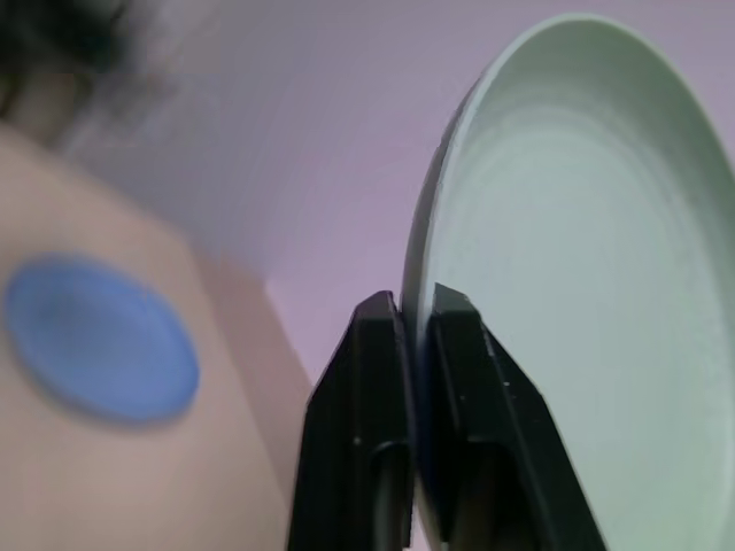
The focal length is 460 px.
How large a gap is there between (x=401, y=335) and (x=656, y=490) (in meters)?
0.135

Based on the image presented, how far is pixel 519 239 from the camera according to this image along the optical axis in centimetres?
13.2

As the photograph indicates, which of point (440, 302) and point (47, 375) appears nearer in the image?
point (440, 302)

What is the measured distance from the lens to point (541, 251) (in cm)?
13.6

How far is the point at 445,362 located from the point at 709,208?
0.561ft

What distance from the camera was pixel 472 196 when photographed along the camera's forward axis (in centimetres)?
12.1

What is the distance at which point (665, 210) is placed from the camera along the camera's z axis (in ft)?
0.568

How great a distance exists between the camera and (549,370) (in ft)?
0.431

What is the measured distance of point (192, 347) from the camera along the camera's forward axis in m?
0.496

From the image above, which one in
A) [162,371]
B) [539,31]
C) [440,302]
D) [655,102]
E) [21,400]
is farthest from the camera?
[162,371]

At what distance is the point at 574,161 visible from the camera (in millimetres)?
148

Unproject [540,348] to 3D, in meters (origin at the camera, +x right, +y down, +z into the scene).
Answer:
(0.052, 0.022, 0.131)

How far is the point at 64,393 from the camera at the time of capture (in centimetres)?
34.2

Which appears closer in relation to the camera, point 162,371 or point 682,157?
point 682,157

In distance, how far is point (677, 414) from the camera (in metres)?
0.163

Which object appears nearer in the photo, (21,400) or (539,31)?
(539,31)

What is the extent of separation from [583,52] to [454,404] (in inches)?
4.75

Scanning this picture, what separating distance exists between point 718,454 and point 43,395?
0.410 meters

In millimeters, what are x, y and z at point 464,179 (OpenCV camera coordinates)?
(27, -25, 118)

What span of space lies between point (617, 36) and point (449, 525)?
0.467 ft

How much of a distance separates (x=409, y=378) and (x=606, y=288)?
0.115m

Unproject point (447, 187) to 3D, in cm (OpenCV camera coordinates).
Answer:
(1.6, -1.6, 8.3)

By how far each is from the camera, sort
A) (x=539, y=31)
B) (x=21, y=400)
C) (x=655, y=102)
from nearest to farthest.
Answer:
1. (x=539, y=31)
2. (x=655, y=102)
3. (x=21, y=400)
